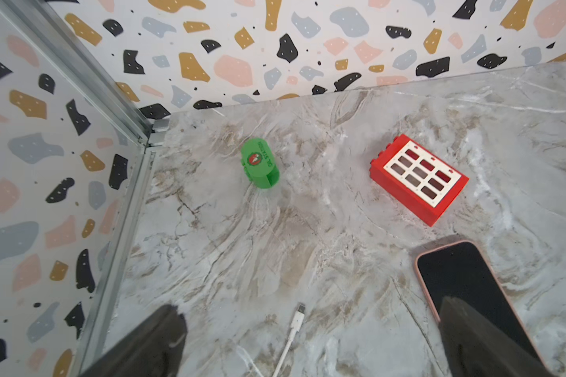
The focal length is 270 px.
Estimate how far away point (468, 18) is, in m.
0.40
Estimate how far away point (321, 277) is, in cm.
30.5
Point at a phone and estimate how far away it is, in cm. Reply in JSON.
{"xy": [453, 269], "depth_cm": 28.6}
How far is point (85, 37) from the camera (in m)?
0.36
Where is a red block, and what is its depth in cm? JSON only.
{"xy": [424, 183], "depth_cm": 31.7}
